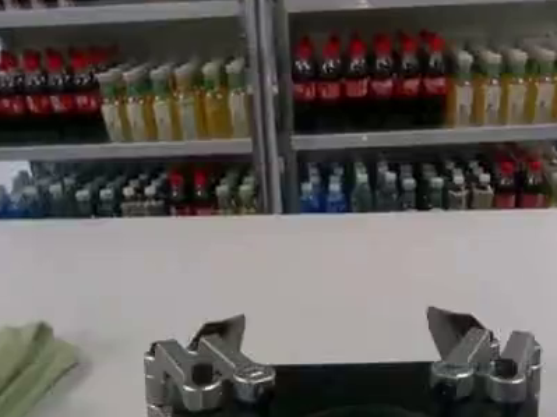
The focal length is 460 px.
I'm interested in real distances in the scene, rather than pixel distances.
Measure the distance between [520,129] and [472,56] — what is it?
23.8 centimetres

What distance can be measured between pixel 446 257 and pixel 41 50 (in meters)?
1.59

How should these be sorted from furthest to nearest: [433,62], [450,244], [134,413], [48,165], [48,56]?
1. [48,165]
2. [48,56]
3. [433,62]
4. [450,244]
5. [134,413]

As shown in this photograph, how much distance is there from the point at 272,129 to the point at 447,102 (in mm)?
488

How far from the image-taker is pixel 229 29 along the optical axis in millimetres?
1516

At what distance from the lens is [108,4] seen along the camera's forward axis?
1.27m

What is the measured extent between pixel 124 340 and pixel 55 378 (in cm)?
6.0

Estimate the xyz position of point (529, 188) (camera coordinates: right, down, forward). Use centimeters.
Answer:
(71.9, -5.7, 125.2)

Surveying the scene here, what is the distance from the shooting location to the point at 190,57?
1556mm

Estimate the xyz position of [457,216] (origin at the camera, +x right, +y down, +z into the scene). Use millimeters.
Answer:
(235, 11, 586)

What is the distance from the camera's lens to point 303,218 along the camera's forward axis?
622 mm

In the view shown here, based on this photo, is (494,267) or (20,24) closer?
(494,267)

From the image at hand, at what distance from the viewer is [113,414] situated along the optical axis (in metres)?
0.33

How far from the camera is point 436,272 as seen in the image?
46.3 centimetres

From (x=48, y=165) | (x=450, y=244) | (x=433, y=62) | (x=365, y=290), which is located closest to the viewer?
(x=365, y=290)

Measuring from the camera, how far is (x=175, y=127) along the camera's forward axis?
135.8 cm

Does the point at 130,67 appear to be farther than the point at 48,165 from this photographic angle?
No

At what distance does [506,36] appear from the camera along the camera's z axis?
144.2 centimetres

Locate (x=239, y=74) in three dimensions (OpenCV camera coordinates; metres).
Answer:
(-0.102, -0.363, 1.292)

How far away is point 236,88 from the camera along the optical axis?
130.2 cm

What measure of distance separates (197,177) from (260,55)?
43.1 centimetres

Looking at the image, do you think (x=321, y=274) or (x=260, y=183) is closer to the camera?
(x=321, y=274)

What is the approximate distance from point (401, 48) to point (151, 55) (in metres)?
0.82
